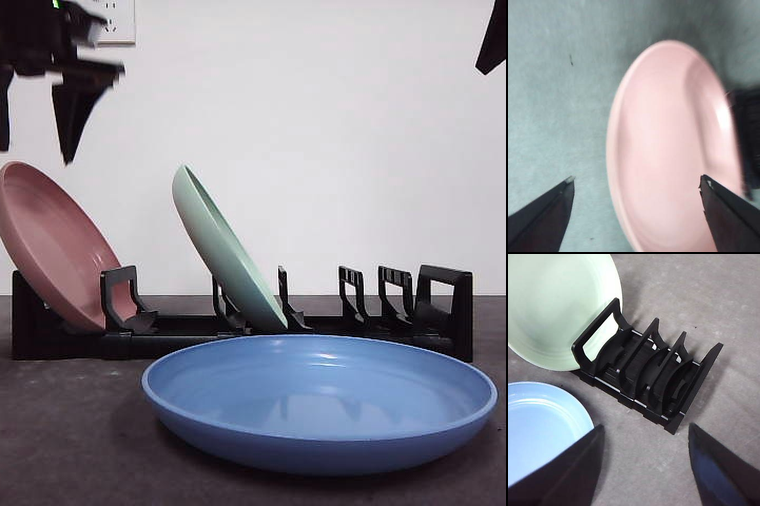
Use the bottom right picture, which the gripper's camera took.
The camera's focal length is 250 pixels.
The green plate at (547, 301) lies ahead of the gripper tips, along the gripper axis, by 24.4 cm.
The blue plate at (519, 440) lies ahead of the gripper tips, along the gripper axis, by 16.7 cm.
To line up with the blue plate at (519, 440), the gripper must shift left.
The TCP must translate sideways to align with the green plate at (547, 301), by 13.2 cm to the left.
